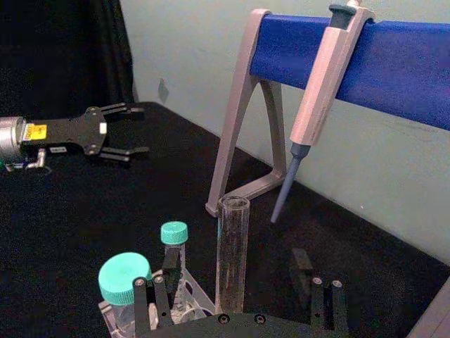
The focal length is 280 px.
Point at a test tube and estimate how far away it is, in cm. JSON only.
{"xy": [233, 208], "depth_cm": 15.5}
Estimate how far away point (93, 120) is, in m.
0.371
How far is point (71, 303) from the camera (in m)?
0.298
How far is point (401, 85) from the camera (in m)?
0.215
